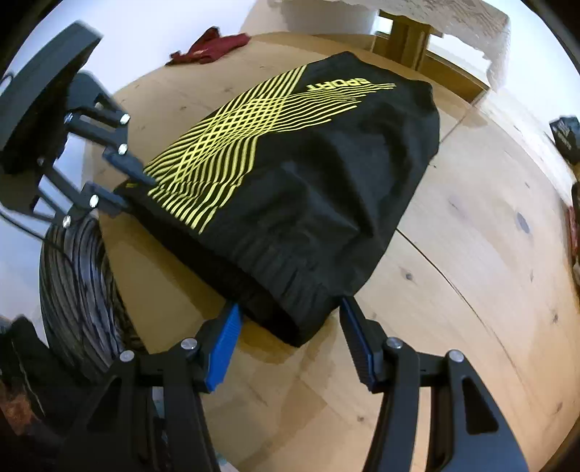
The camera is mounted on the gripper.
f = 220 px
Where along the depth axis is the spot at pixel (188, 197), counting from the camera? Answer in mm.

156 millimetres

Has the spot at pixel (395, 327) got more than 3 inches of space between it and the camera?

yes

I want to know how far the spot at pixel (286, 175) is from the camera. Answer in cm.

16.2 centimetres

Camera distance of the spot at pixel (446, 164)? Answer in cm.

20.1 centimetres

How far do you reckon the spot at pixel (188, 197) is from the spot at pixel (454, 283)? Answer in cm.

22.0 centimetres

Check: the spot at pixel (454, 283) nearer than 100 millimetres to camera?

no

